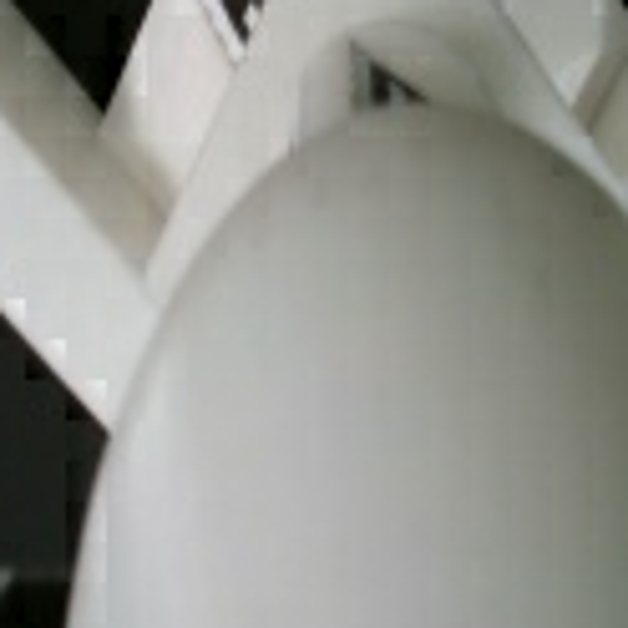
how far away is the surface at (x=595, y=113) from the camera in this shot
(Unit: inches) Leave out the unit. 6.8
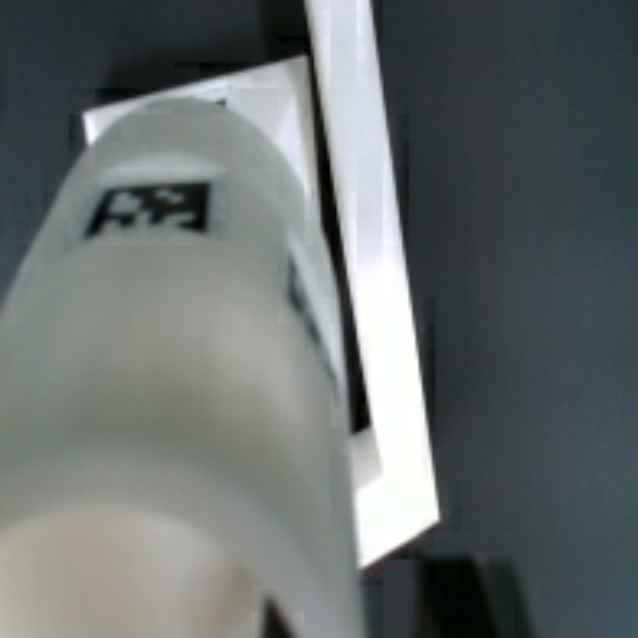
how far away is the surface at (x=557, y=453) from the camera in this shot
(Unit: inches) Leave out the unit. 9.6
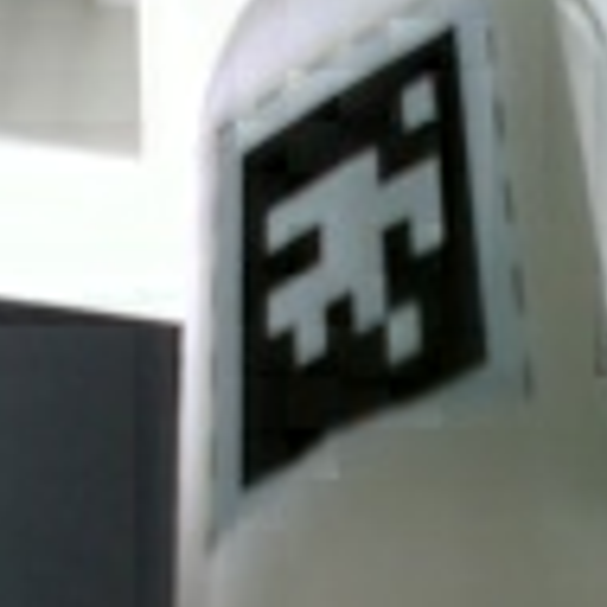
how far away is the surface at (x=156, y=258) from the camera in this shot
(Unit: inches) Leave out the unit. 6.8
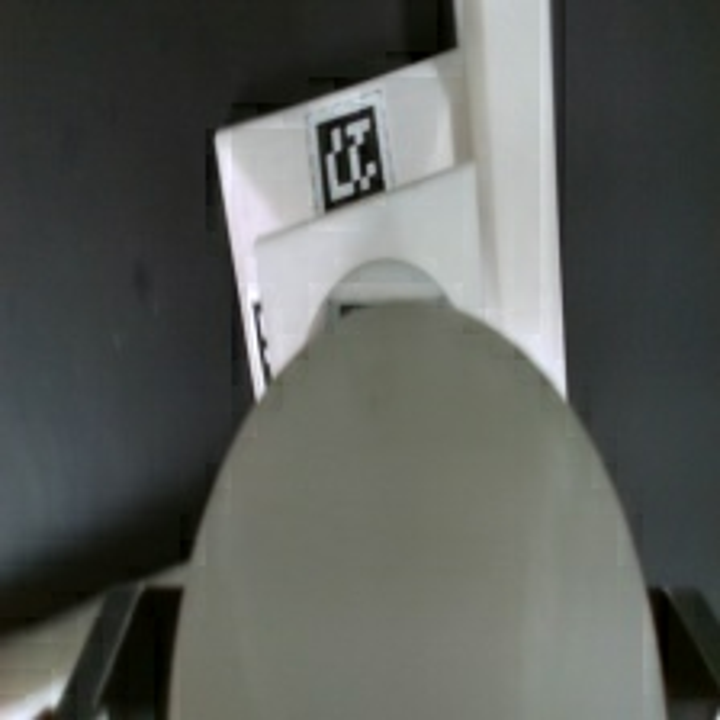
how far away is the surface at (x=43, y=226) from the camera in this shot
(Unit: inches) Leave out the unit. 7.0
